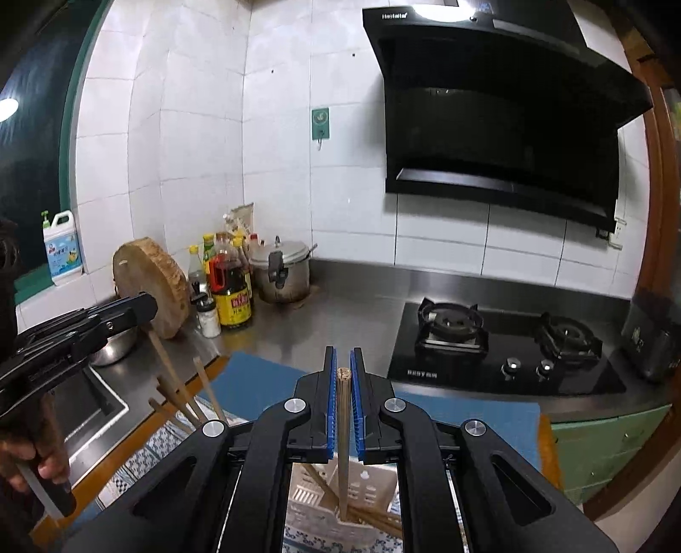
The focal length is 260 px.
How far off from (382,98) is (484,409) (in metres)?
0.953

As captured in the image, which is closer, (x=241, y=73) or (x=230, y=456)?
(x=230, y=456)

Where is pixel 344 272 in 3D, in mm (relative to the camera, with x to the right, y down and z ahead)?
(18, -65, 1002)

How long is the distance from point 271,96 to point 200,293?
0.827 metres

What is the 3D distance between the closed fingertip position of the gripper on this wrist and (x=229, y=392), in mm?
458

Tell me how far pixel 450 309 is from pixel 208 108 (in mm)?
1113

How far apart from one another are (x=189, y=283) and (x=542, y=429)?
0.973 m

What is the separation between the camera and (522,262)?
778mm

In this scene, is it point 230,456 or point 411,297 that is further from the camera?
point 411,297

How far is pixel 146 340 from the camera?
2.177ft

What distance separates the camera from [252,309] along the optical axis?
879mm

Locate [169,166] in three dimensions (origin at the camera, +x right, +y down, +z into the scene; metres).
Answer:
(-0.549, -0.397, 0.647)

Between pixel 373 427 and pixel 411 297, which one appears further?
pixel 411 297

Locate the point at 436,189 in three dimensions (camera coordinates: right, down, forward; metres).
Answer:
(0.305, -0.318, 0.750)

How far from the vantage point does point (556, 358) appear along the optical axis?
545 mm

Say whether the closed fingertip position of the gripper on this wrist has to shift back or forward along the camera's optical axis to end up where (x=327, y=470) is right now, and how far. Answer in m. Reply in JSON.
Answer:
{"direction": "forward", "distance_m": 0.107}

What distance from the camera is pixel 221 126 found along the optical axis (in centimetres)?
81.3

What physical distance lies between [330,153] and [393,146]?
9.91 inches

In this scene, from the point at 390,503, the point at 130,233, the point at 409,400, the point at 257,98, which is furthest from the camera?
the point at 257,98

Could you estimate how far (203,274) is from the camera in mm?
772

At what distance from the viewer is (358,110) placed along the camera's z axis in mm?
773

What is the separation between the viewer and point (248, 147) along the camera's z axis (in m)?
0.954

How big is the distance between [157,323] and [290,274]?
471 millimetres

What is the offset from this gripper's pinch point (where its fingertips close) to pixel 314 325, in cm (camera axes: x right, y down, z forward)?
(-7.7, 7.3, 66.0)

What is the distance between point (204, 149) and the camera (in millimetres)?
769

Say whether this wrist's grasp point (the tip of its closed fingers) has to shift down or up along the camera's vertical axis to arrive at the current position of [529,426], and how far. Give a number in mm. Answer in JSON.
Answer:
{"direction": "down", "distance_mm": 212}

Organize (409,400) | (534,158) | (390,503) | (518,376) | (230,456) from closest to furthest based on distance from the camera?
(230,456), (390,503), (409,400), (518,376), (534,158)
